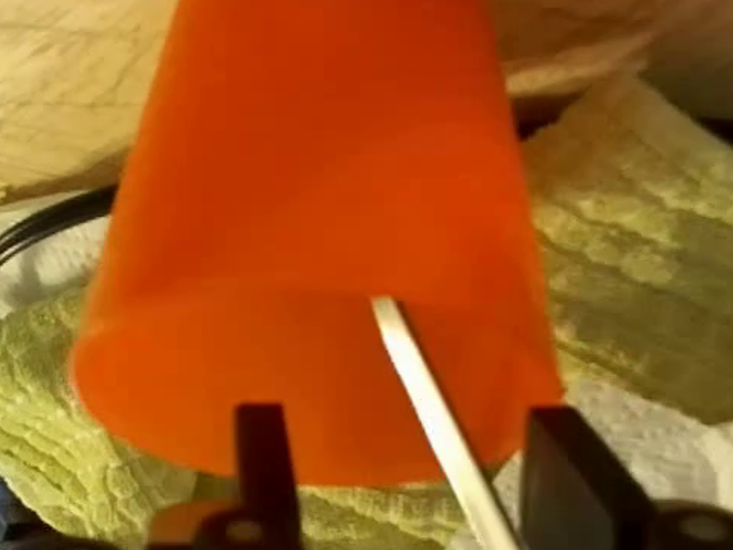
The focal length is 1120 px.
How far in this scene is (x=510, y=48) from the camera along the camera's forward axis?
0.754 ft

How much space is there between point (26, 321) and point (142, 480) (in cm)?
5.5

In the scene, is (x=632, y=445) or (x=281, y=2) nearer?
(x=281, y=2)

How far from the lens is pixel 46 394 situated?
0.301m

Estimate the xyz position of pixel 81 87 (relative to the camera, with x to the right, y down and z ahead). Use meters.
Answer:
(-0.065, -0.043, 0.253)

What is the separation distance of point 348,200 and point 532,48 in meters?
0.090

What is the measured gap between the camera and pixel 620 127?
221 millimetres

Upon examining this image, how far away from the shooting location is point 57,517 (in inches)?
14.21

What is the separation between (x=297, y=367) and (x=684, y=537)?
8.9 cm

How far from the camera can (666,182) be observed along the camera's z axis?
224 mm

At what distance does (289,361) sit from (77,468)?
0.154 meters

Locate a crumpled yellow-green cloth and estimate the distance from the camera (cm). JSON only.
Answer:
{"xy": [26, 397], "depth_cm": 30.6}

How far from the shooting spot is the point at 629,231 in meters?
0.234

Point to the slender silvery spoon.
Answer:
(475, 504)

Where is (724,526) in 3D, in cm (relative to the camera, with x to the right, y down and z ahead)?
(4.0, 2.9, 13.2)

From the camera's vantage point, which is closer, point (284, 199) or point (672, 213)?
point (284, 199)

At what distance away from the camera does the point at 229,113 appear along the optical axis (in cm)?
16.5

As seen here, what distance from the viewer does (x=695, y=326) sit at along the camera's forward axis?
249mm

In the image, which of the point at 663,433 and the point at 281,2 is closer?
the point at 281,2
